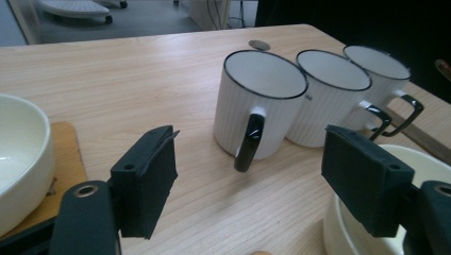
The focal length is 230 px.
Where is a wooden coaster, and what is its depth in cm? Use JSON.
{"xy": [69, 170], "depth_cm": 21.8}
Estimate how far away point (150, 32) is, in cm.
173.7
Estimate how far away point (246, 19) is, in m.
1.893
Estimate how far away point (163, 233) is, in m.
0.196
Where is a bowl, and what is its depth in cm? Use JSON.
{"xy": [27, 156], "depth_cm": 20.5}
